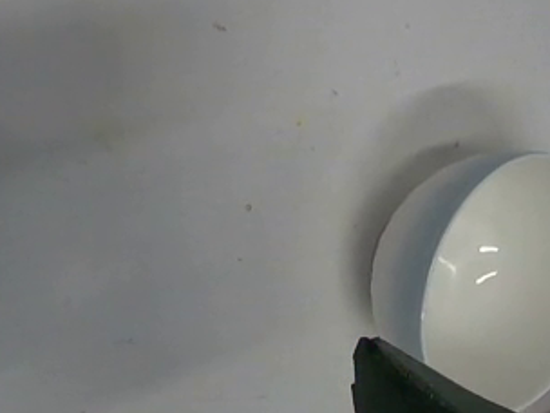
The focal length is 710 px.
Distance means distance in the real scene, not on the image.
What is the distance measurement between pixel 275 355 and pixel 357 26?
0.151m

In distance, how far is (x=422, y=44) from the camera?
34.5 centimetres

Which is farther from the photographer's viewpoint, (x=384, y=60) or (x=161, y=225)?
(x=384, y=60)

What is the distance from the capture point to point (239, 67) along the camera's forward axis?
293mm

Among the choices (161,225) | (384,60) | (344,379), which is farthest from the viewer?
(344,379)

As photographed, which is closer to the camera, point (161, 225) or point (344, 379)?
point (161, 225)

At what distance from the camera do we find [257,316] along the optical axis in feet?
1.047

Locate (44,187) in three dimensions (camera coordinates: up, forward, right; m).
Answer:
(0.007, 0.254, -0.085)

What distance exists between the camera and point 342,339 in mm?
351

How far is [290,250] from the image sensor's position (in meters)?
0.323

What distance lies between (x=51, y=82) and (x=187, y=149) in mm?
61

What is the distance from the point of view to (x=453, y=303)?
37.2 centimetres

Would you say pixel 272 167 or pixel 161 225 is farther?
pixel 272 167

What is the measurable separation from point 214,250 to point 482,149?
0.160 metres

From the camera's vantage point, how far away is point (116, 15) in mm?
259

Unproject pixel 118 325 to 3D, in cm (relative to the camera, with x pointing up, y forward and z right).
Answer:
(-4.8, 28.0, -6.4)

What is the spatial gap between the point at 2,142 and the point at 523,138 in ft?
0.898

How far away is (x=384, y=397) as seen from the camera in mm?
128

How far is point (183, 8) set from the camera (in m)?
0.274

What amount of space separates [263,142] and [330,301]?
87 millimetres

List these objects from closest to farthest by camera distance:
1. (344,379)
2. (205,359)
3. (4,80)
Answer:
(4,80)
(205,359)
(344,379)

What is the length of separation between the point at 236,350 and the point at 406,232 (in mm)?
90

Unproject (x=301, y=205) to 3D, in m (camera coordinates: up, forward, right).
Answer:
(0.000, 0.322, 0.011)
